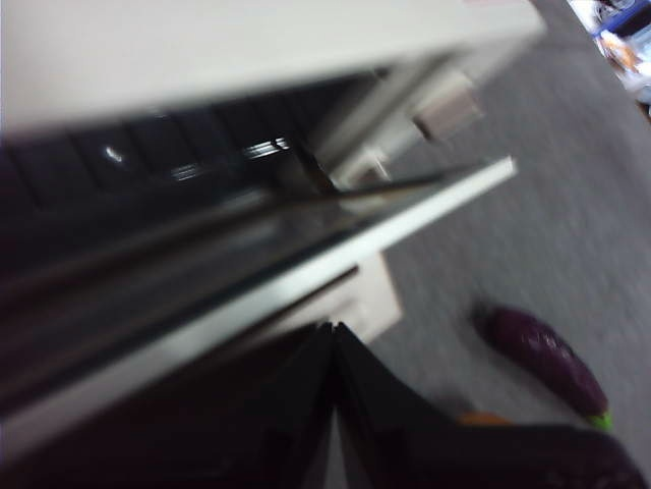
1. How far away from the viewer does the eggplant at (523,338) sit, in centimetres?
about 39.1 cm
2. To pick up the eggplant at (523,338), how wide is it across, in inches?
about 1.6 in
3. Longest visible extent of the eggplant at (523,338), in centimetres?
about 14.1 cm
